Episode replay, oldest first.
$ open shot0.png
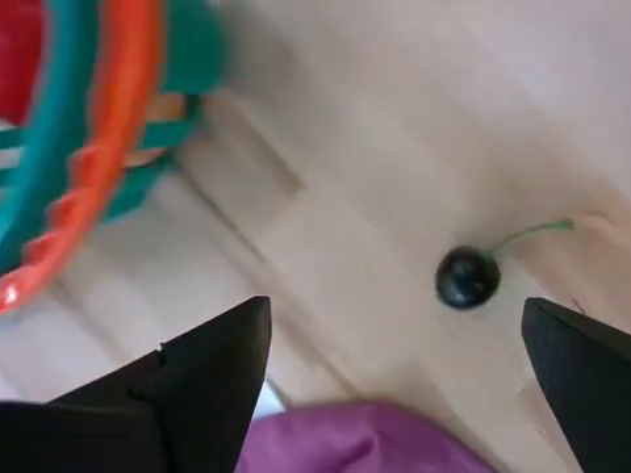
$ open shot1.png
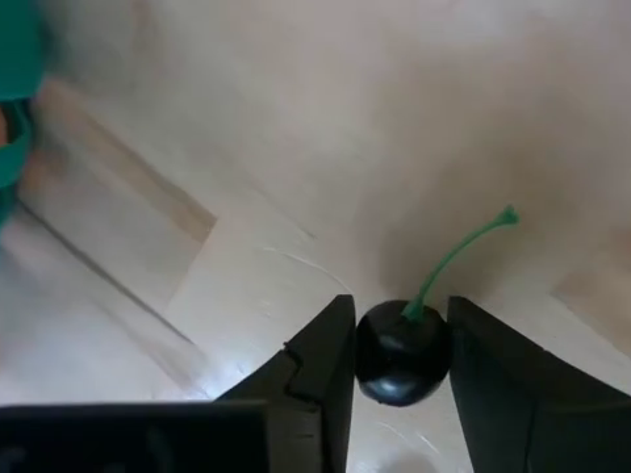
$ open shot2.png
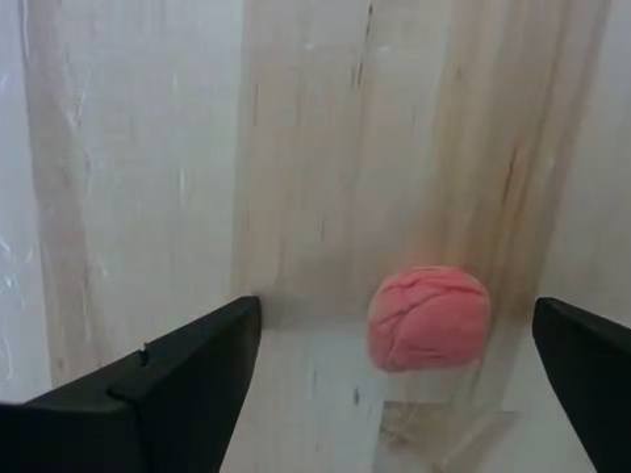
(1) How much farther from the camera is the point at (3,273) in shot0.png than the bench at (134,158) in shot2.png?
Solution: 4.8 centimeters
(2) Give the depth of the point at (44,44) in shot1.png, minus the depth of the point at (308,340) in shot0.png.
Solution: -8.6 centimeters
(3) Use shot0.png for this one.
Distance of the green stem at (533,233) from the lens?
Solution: approximately 17.4 centimeters
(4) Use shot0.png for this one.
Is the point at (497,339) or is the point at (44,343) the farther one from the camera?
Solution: the point at (44,343)
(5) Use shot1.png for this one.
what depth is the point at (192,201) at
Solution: approximately 14.4 centimeters
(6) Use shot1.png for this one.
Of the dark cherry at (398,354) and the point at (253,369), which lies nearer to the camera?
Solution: the dark cherry at (398,354)
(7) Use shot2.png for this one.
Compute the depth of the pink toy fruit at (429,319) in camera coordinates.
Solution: approximately 11.5 centimeters
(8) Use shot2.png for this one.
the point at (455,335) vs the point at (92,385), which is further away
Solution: the point at (455,335)
